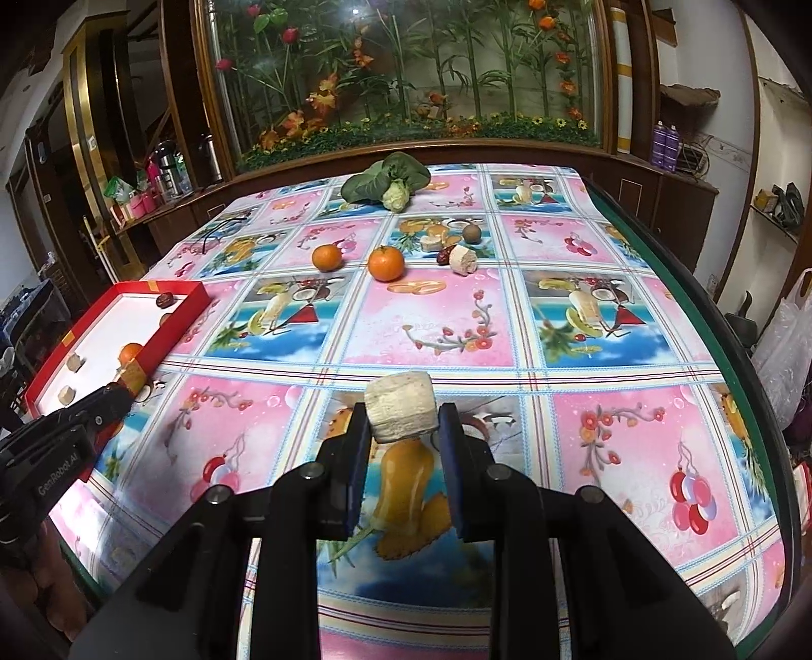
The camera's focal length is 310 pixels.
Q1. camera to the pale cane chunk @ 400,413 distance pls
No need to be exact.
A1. 11 cm

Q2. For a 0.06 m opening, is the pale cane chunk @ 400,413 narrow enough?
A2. yes

